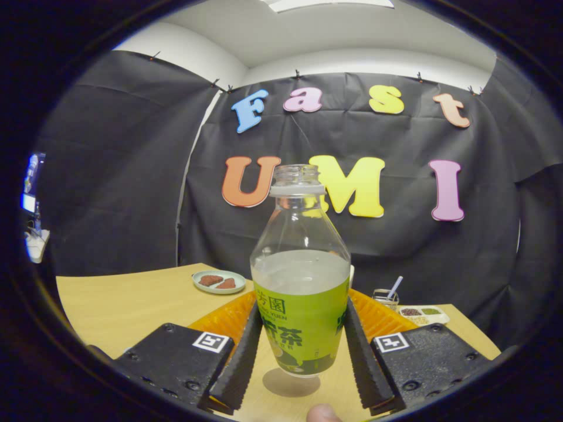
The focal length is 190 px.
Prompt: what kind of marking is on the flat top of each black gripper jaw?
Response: black and white square tag

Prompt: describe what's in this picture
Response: A black two-jaw gripper holds a clear plastic bottle with a green label over a wooden table, with black curtains and colorful letters reading "Fast UMI" behind it.

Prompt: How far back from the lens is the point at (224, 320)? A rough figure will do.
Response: 9 centimeters

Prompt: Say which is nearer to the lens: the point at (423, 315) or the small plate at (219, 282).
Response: The point at (423, 315)

